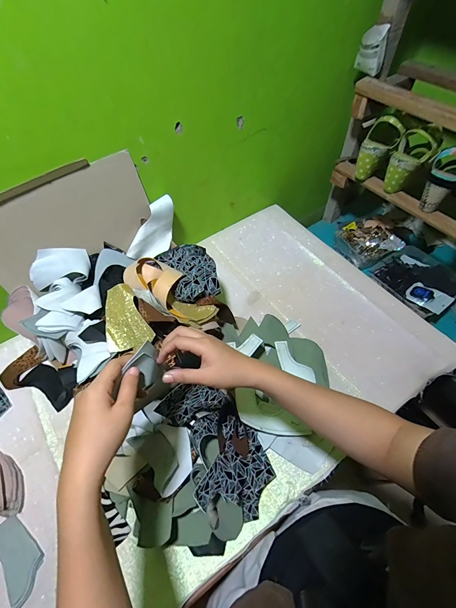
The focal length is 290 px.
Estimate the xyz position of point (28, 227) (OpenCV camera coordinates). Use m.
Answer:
(-0.348, -0.133, 0.505)

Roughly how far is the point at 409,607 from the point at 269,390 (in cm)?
20.8

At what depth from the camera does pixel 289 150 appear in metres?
0.80

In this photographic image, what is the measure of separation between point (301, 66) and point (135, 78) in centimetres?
37.6

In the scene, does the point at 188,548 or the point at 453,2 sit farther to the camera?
the point at 453,2

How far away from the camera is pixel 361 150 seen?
706mm

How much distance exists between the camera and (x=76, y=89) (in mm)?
436

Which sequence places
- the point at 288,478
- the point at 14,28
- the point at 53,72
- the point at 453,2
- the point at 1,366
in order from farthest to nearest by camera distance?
the point at 453,2, the point at 1,366, the point at 288,478, the point at 53,72, the point at 14,28

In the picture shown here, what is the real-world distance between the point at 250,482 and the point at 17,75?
0.68m

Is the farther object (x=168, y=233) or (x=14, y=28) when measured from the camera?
(x=168, y=233)

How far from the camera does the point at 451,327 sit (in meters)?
0.75

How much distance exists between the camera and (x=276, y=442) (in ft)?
1.72

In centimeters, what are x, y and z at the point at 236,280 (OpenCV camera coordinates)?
(2.2, -5.9, 73.5)

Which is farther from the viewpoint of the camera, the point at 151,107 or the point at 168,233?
the point at 168,233

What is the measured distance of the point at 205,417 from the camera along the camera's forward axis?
20.00 inches

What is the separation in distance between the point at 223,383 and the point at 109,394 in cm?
13.2

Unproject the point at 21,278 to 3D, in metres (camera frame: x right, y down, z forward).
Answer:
(-0.381, -0.047, 0.534)

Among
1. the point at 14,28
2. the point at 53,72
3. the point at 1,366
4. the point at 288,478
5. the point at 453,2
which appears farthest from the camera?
the point at 453,2

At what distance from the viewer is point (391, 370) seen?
0.59 meters

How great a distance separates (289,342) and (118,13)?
0.60 m

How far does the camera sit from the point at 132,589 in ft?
1.39

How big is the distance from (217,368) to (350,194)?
1.13 metres

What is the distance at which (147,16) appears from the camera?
42.4cm
